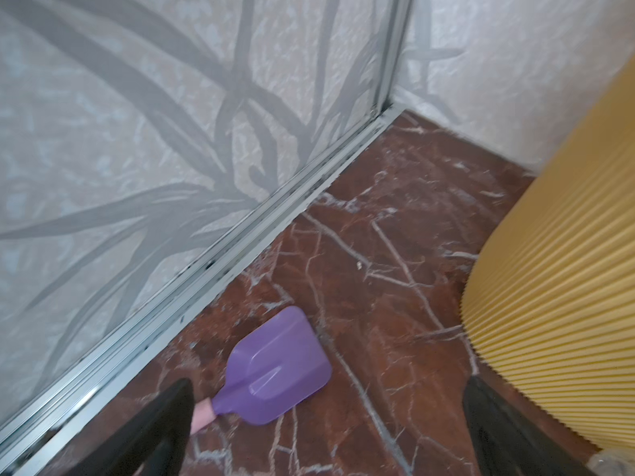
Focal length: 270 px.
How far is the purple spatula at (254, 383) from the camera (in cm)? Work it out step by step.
True size ≈ 6.6 cm
Edges: (232, 350), (277, 417)
Size in pixels = √((277 - 232)² + (417 - 350)²) = 81 px
Depth = focal length · true size / size in pixels = 270 · 6.6 / 81 = 22.0 cm
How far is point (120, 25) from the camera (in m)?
0.181
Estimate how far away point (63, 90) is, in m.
0.176
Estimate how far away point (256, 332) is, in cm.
24.9
